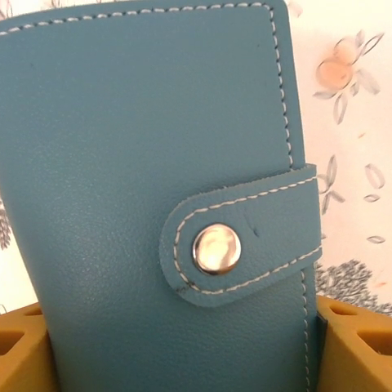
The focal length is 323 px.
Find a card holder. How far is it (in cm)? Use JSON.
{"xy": [140, 180], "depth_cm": 6.1}
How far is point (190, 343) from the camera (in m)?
0.065
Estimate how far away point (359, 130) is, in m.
0.120
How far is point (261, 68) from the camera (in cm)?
6.5
